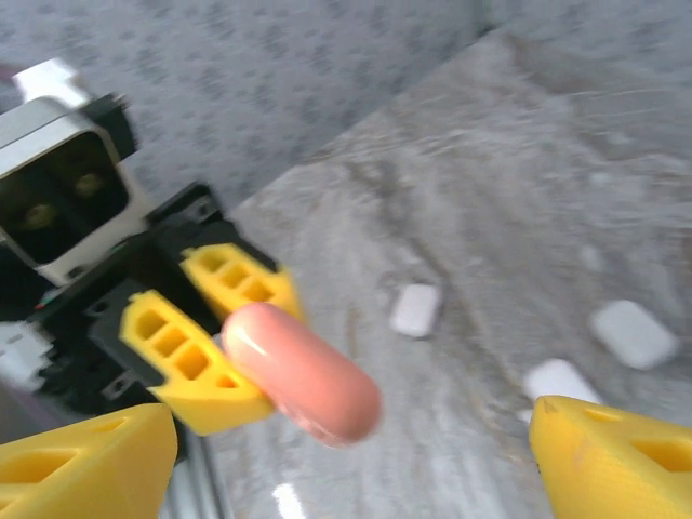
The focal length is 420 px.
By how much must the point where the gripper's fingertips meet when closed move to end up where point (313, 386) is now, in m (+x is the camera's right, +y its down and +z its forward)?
(-0.012, 0.003, 0.035)

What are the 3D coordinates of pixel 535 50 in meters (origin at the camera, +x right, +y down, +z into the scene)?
(0.295, -0.328, 0.657)

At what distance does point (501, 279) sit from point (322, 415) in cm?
36.9

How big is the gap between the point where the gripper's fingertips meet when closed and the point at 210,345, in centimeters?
8.2

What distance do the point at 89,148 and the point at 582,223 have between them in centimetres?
46.6

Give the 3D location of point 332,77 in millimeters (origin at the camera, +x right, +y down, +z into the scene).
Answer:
(-27, -311, 720)

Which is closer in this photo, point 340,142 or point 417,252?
point 417,252

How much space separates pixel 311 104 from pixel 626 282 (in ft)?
1.806

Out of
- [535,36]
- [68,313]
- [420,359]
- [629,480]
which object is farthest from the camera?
[535,36]

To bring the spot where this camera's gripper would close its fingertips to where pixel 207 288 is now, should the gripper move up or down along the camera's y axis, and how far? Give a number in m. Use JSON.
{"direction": "up", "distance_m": 0.024}

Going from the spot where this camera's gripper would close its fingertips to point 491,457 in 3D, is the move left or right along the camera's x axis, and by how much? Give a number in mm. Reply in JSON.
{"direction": "right", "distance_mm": 122}

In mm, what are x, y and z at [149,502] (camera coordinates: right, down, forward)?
(-40, 49, 84)

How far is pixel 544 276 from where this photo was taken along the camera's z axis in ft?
1.437

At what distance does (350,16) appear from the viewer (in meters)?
0.674

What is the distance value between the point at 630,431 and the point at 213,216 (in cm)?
18.7

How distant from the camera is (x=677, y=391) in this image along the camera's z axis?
1.111 ft

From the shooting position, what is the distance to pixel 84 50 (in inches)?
21.29

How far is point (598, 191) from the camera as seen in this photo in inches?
18.53

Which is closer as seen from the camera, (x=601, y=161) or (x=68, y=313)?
(x=68, y=313)

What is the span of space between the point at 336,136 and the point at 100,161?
68.3cm

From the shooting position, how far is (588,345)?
38.3 centimetres

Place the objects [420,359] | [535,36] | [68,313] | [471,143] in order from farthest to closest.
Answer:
[535,36] > [471,143] > [420,359] > [68,313]

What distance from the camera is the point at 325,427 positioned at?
0.424 ft

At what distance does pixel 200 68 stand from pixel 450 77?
396mm

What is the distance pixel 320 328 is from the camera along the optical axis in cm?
50.4

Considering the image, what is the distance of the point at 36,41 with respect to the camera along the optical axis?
20.28 inches

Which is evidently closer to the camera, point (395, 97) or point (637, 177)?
point (637, 177)
